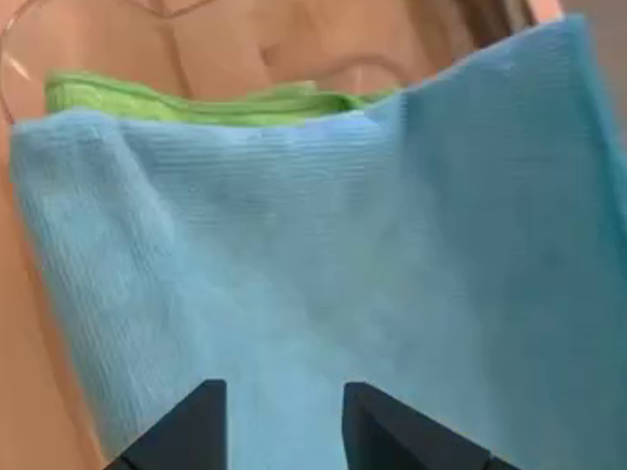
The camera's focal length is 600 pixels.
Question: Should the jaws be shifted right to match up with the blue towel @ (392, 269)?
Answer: Yes

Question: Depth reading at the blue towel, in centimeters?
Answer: 20.5

